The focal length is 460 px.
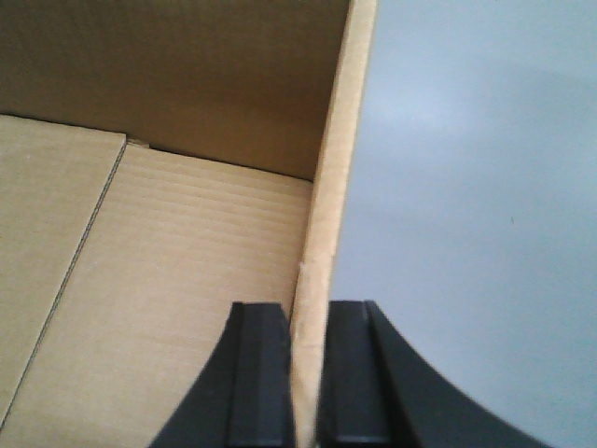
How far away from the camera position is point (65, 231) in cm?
31.4

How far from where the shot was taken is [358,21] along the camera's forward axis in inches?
4.69

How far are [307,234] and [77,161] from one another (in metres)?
0.282

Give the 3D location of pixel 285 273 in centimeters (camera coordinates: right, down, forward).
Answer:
(-0.8, 4.4, 31.3)

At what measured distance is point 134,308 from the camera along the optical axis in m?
0.289

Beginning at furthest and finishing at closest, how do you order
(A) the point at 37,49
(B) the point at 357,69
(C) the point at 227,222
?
1. (C) the point at 227,222
2. (A) the point at 37,49
3. (B) the point at 357,69

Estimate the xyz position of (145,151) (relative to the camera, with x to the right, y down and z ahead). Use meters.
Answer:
(-0.109, -0.040, 0.332)

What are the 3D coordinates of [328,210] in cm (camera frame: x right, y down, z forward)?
(0.7, 0.1, 10.4)

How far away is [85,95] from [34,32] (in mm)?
57

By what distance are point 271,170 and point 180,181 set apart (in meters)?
0.067

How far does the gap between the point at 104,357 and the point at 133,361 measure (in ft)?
0.055

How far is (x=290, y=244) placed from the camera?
1.069ft

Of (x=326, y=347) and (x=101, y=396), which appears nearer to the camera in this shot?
(x=326, y=347)

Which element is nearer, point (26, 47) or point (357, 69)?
point (357, 69)

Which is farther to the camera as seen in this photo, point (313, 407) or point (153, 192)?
point (153, 192)

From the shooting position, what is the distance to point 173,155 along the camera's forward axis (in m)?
0.328

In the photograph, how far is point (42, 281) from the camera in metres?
0.298

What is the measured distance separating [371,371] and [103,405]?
24.0cm

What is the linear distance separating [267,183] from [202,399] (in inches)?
10.00

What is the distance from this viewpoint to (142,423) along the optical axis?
10.71 inches

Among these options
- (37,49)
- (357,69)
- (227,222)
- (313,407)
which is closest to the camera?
(313,407)

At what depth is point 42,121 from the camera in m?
0.341

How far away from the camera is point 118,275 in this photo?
0.298 metres
